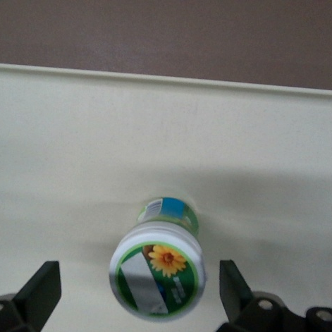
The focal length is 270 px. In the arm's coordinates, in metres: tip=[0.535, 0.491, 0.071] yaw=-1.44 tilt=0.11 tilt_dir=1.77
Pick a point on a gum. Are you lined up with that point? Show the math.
Gum: pixel (158, 272)
Going straight down, the gripper lands at: (141, 262)
Error right in the image ≈ 0.010 m
Error up in the image ≈ 0.001 m
Image right, in the arm's axes = (cos(yaw), sin(yaw)) = (cos(-1.44), sin(-1.44)) = (0.130, -0.991)
Image up, in the arm's axes = (-sin(yaw), cos(yaw)) = (0.991, 0.130)
Move = error right · image right + error up · image up = 0.010 · (0.130, -0.991) + 0.001 · (0.991, 0.130) = (0.002, -0.010) m
New position = tip + move = (0.535, 0.491) + (0.002, -0.010) = (0.537, 0.481) m
Distance to move = √(0.002² + (-0.010)²) = 0.010 m
Lined up (within 0.02 m)? 0.010 < 0.02, so yes
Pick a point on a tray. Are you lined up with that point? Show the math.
Tray: pixel (14, 162)
Going straight down, the gripper lands at: (141, 262)
Error right in the image ≈ -0.125 m
Error up in the image ≈ 0.051 m
Image right, in the arm's axes = (cos(yaw), sin(yaw)) = (cos(-1.44), sin(-1.44)) = (0.130, -0.991)
Image up, in the arm's axes = (-sin(yaw), cos(yaw)) = (0.991, 0.130)
Move = error right · image right + error up · image up = -0.125 · (0.130, -0.991) + 0.051 · (0.991, 0.130) = (0.034, 0.131) m
New position = tip + move = (0.535, 0.491) + (0.034, 0.131) = (0.569, 0.622) m
Distance to move = √(0.034² + 0.131²) = 0.135 m
Lined up (within 0.02 m)? 0.135 ≥ 0.02, so no
